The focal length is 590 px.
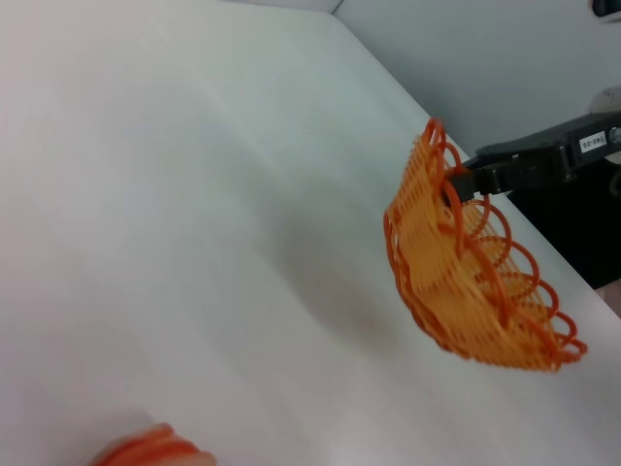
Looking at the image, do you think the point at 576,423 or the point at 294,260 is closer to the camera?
the point at 294,260

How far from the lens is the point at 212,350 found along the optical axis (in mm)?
296

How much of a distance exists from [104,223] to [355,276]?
184 mm

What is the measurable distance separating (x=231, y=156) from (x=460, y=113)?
1.472 feet

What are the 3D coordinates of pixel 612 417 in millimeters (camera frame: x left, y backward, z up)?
(-280, -540, -165)

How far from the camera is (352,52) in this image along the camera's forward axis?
732 millimetres

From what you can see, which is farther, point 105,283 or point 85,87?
point 85,87

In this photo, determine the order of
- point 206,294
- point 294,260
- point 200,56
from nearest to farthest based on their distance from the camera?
point 206,294 → point 294,260 → point 200,56

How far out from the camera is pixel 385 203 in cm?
52.5

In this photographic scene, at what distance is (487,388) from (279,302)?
18.5cm

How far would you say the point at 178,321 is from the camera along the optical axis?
29.4cm

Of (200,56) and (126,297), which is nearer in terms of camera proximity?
(126,297)

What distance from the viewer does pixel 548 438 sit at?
446mm

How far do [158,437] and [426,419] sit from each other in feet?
0.612

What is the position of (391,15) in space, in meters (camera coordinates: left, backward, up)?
(-0.112, -0.764, 0.283)

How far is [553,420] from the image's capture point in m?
0.467

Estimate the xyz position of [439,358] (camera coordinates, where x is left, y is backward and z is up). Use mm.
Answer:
(-96, -421, -87)

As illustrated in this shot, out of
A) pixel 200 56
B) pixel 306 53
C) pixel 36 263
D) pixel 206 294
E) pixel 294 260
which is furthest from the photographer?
pixel 306 53

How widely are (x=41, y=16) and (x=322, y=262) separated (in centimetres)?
24.1

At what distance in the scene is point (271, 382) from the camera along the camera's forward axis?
12.10 inches

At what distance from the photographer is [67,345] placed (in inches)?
9.87

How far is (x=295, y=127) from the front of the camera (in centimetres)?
50.7

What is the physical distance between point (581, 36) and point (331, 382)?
0.559 metres
